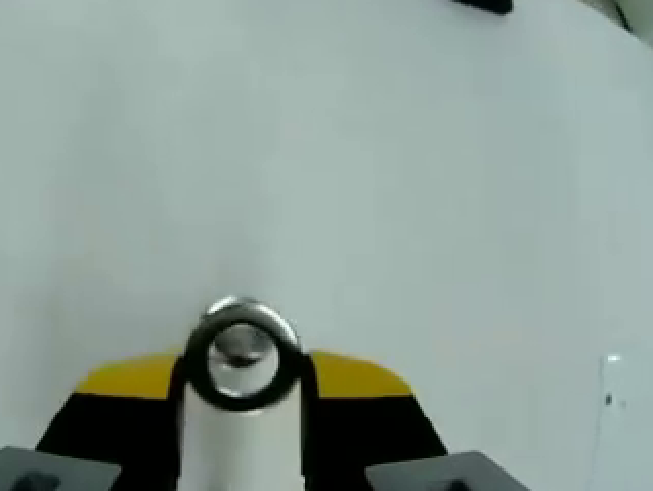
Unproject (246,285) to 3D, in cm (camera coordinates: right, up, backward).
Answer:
(-4.1, -2.1, -22.3)

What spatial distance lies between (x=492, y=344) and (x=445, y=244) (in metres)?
0.08

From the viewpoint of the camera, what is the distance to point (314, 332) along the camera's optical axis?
9.09 inches

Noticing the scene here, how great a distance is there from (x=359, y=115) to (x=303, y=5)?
0.10 meters

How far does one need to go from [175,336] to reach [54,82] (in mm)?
163

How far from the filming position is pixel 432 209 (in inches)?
10.85

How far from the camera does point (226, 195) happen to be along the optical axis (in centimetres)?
22.9

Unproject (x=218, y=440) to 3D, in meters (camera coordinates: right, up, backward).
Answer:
(-0.049, -0.101, -0.201)

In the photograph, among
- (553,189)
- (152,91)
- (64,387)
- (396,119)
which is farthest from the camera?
(553,189)

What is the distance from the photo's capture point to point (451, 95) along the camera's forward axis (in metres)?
0.31

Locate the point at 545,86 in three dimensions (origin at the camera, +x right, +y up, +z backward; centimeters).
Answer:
(21.8, 13.7, -36.1)

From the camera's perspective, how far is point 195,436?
0.20 m

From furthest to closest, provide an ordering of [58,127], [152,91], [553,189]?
[553,189], [152,91], [58,127]

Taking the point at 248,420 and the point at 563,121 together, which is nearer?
the point at 248,420

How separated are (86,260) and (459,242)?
22.3cm

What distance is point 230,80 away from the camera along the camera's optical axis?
0.24m

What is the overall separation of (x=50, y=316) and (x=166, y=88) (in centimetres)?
14.5

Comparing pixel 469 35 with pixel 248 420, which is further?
pixel 469 35

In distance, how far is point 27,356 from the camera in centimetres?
17.3

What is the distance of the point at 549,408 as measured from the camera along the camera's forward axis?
28.3 cm

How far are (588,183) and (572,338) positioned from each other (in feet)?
0.47

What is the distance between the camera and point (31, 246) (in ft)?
0.60

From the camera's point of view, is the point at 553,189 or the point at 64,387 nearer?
the point at 64,387
